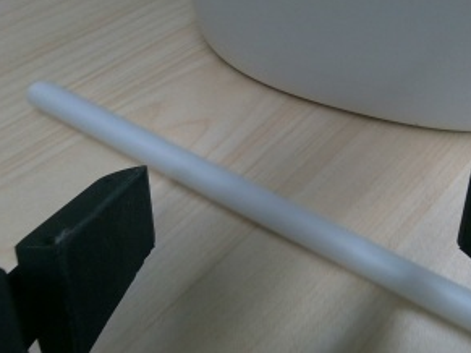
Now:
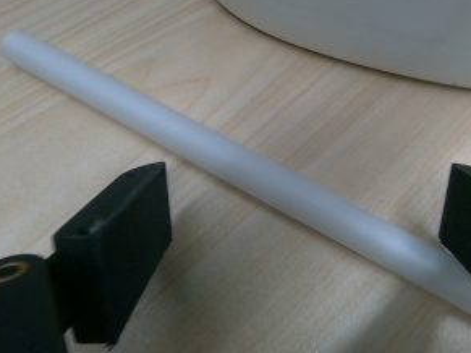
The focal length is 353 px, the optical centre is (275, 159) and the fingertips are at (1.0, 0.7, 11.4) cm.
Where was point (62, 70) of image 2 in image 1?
[81, 114]
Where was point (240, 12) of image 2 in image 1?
[234, 61]
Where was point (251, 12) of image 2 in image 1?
[244, 63]
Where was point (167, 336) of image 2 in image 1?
[176, 344]
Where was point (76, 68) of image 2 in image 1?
[91, 110]
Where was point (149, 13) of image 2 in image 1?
[155, 62]
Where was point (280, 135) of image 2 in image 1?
[272, 168]
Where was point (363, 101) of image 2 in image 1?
[341, 139]
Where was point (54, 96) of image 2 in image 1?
[73, 136]
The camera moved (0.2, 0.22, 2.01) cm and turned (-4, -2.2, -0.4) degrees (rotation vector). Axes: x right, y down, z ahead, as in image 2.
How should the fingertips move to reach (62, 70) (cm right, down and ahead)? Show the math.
Same point in image 1: (81, 114)
Lens distortion: small
With the camera's turn undone = (81, 114) rotated by (4, 2.2, 0.4) degrees = (97, 89)
Disparity in x = 97 - 62 = 35 px
Pixels from centre = 97 - 275 = -178 px
Depth = (focal length * move right - pixels from centre * move ahead) / disparity = (353 * 0.2 - (-178) * 2.01) / 35 = (70.6 - (-357.78)) / 35 = 428.38 / 35 = 12.2 cm
Right of the camera = (x - centre x) * depth / focal length = (62 - 275) * 12.2 / 353 = -7.4 cm
Down from the camera = (y - centre y) * depth / focal length = (70 - 159) * 12.2 / 353 = -3.1 cm
Offset = (right, down, depth) - fingertips = (-7.4, -3.1, 12.2) - (1.0, 0.7, 11.4) = (-8.4, -3.8, 0.8) cm
Between the fingers? no
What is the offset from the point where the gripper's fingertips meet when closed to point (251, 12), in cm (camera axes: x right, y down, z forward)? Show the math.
Same point in image 1: (244, 63)
Lens distortion: small
With the camera's turn undone = (244, 63) rotated by (4, 2.2, 0.4) degrees = (258, 36)
Disparity in y = 36 - 12 = 24 px
Pixels from centre = 36 - 159 = -123 px
Depth = (focal length * move down - pixels from centre * move ahead) / disparity = (353 * 0.22 - (-123) * 2.01) / 24 = (77.66 - (-247.23)) / 24 = 324.89 / 24 = 13.5 cm
Right of the camera = (x - centre x) * depth / focal length = (251 - 275) * 13.5 / 353 = -0.9 cm
Down from the camera = (y - centre y) * depth / focal length = (12 - 159) * 13.5 / 353 = -5.6 cm
Offset = (right, down, depth) - fingertips = (-0.9, -5.6, 13.5) - (1.0, 0.7, 11.4) = (-1.9, -6.3, 2.1) cm
Between the fingers? no
